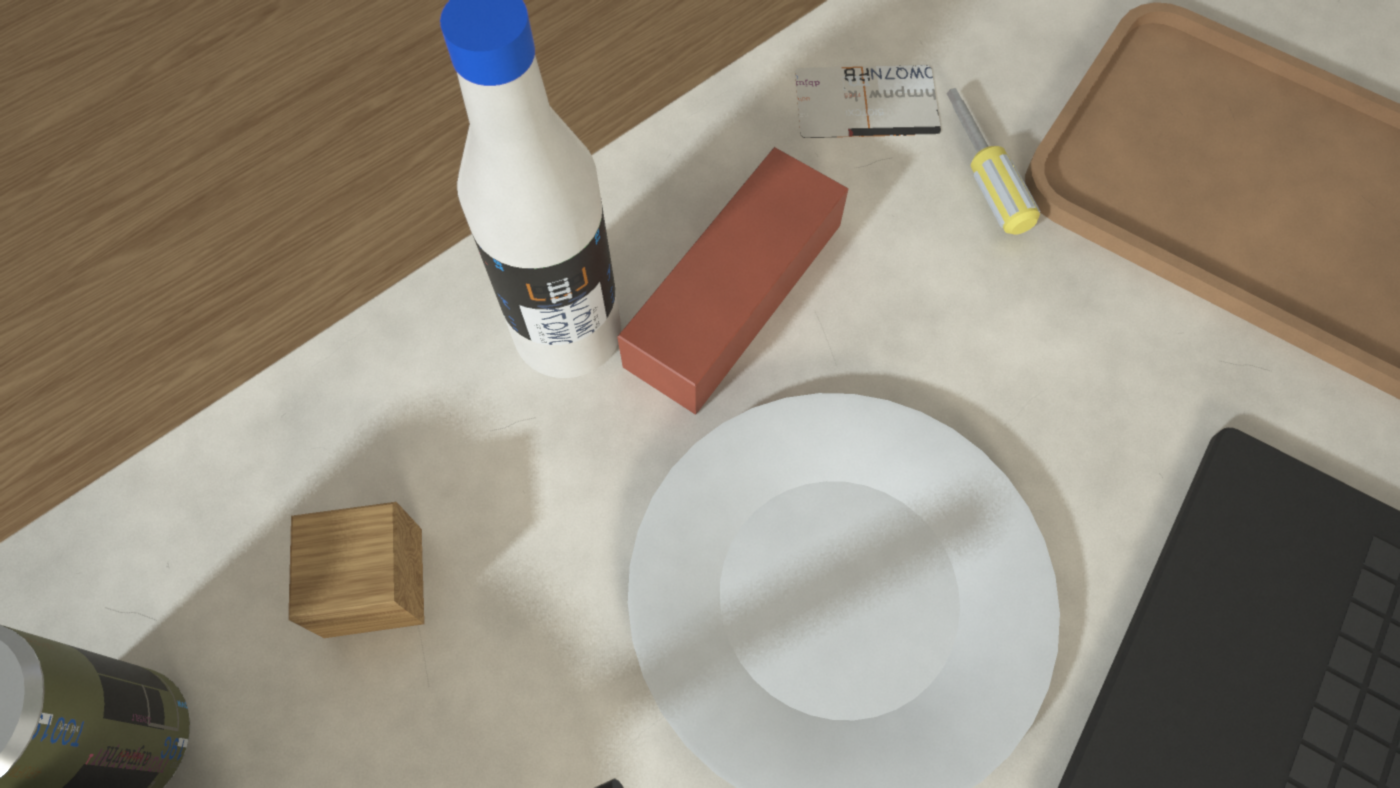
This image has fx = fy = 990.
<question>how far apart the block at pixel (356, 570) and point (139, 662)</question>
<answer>13.0 cm.</answer>
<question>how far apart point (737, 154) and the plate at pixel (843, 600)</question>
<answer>27.5 cm.</answer>
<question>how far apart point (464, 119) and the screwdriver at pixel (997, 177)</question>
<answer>109.5 cm.</answer>
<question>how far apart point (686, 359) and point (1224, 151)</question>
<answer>35.9 cm.</answer>
